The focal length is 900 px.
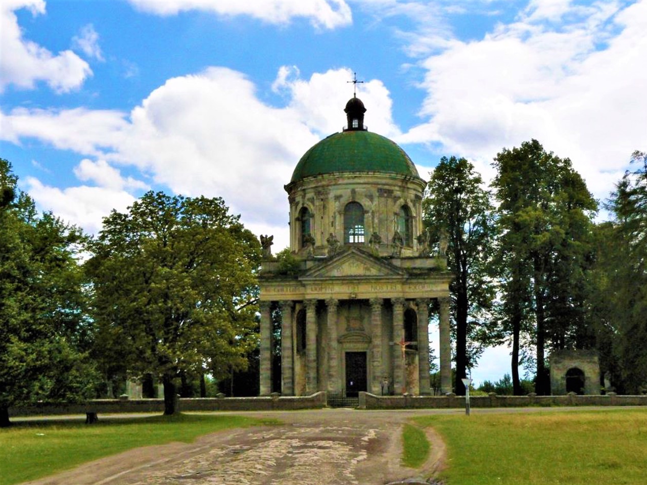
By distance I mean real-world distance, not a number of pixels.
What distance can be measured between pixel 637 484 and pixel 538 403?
30.9m

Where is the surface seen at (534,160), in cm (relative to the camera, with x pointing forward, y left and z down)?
(6236, -1458, -571)

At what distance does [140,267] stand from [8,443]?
13686 mm

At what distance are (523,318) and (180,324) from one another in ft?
90.9

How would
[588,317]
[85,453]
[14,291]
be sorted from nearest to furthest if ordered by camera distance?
[85,453] → [14,291] → [588,317]

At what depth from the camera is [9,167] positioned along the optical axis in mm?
41391

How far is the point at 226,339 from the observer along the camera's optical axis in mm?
41099

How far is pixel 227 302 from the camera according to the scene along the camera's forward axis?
42568mm

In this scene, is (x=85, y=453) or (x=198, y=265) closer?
(x=85, y=453)

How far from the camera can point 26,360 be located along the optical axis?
35.4m

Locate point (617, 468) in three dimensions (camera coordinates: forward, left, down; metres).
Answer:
(19.59, -6.38, 4.91)

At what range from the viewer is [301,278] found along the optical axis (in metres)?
57.3

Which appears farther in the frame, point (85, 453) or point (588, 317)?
point (588, 317)

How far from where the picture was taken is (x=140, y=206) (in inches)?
1680

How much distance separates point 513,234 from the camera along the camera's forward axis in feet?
197

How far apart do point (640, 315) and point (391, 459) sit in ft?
70.5

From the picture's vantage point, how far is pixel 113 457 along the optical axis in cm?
2385

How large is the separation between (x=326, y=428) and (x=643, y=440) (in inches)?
498

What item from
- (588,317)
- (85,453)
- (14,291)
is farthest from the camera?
(588,317)

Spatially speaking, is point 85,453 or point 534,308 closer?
point 85,453

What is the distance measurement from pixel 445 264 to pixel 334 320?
7.96 metres

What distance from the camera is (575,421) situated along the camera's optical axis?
30.5 meters

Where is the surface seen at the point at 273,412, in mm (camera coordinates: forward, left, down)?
(45690, 2525, 8636)
